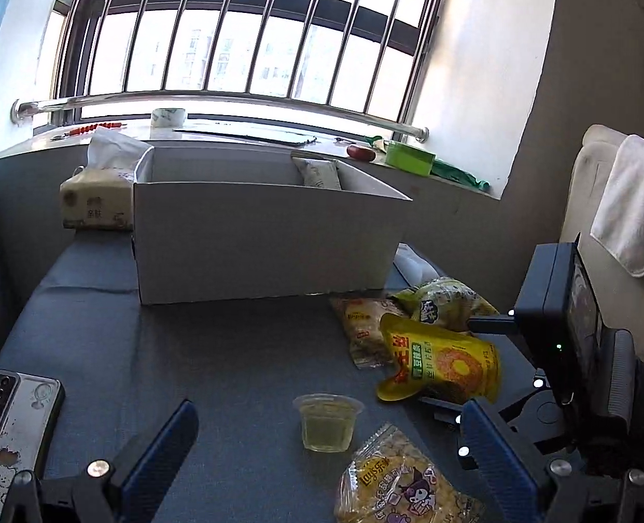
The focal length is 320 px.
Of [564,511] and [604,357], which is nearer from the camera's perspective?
[564,511]

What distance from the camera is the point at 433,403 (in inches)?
8.62

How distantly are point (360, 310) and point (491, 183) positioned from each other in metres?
0.668

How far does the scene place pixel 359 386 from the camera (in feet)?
0.796

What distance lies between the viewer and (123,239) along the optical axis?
377 millimetres

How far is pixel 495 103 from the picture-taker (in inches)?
28.37

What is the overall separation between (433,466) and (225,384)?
0.523 feet

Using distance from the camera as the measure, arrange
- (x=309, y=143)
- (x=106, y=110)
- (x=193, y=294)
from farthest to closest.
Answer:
(x=106, y=110) > (x=309, y=143) > (x=193, y=294)

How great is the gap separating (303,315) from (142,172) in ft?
0.786

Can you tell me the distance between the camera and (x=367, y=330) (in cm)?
28.4

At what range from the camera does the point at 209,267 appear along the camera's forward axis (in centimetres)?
28.4

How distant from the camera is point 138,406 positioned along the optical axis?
0.581 ft

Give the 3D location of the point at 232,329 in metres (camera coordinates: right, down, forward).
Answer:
(-0.080, 0.059, 0.271)

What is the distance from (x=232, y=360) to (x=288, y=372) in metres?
0.046

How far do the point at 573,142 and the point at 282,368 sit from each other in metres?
0.972

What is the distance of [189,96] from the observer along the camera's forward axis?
2.596ft

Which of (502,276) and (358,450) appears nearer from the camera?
(358,450)

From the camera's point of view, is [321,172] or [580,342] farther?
[321,172]

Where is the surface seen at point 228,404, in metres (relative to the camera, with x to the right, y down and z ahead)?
(-0.066, 0.098, 0.201)

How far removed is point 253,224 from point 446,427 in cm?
24.0

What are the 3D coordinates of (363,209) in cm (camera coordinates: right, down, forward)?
(4.2, -5.4, 32.4)

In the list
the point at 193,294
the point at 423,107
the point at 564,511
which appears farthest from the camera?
the point at 423,107

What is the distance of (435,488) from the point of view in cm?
15.0
